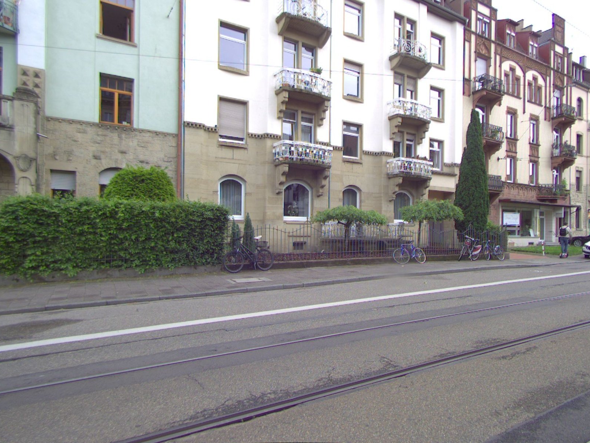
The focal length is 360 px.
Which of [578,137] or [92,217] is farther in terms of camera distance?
[578,137]

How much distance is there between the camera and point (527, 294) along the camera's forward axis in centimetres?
823

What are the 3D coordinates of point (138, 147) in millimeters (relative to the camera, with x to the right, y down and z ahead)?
(-6657, -3006, 15493)

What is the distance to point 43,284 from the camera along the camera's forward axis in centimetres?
834

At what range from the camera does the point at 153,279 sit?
926 cm

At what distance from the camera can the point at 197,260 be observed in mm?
10774

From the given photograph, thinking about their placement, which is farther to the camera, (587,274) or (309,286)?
(587,274)

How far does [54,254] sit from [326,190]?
13942 millimetres

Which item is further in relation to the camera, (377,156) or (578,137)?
(578,137)

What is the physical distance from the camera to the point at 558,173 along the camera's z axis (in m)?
33.8

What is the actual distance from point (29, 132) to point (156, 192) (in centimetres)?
488

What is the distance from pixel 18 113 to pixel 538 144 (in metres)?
36.7

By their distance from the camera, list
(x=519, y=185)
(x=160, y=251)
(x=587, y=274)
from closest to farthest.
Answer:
(x=160, y=251), (x=587, y=274), (x=519, y=185)

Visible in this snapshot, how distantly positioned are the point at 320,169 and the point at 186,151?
681 cm

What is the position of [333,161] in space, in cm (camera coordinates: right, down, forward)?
(222, -332, 2081)

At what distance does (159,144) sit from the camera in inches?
626

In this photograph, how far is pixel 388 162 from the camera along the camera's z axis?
2219 centimetres

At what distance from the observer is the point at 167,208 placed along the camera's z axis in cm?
1038

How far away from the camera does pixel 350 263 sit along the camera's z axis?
1339 cm

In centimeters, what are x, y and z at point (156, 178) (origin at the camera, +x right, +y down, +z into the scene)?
(-428, -128, 1129)

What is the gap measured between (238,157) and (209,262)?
8126 millimetres

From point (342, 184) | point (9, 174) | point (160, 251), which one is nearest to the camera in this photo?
point (160, 251)

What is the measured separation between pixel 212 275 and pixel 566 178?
3796 centimetres
